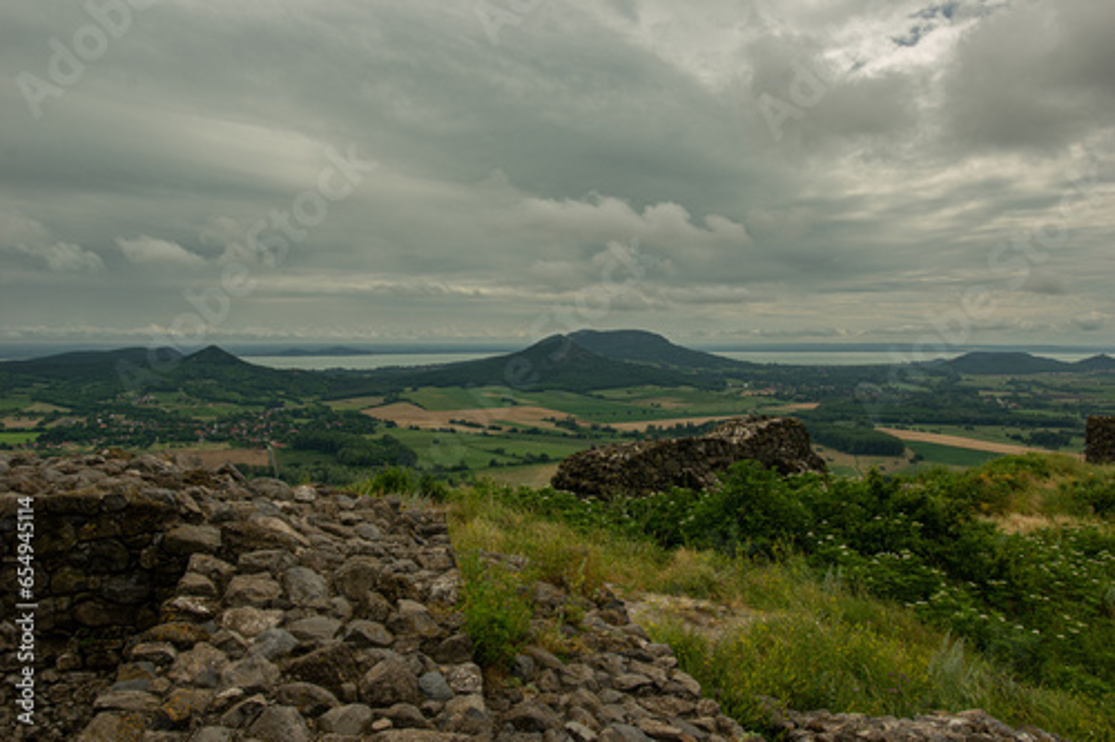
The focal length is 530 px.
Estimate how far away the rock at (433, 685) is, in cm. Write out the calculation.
Opposite edges: (419, 688), (451, 688)
Physical size ≈ 20.8 cm
Size in the image = 451 - 419 = 32 px
Distance from the camera = focal length * physical size / size in the image = 530 * 20.8 / 32 = 344.5 cm
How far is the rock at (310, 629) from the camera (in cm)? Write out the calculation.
Opposite edges: (288, 631), (341, 622)
Physical size ≈ 37.1 cm
Size in the image = sqrt((341 - 288)^2 + (631 - 622)^2) = 54 px
Distance from the camera = focal length * physical size / size in the image = 530 * 37.1 / 54 = 364.1 cm
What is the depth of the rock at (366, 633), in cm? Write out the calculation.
Opposite edges: (344, 633), (394, 639)
Physical size ≈ 35.1 cm
Size in the image = sqrt((394 - 344)^2 + (639 - 633)^2) = 50 px
Distance from the camera = focal length * physical size / size in the image = 530 * 35.1 / 50 = 372.1 cm
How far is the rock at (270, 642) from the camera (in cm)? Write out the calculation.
Opposite edges: (249, 646), (297, 646)
Physical size ≈ 30.8 cm
Size in the image = 297 - 249 = 48 px
Distance from the camera = focal length * physical size / size in the image = 530 * 30.8 / 48 = 340.1 cm
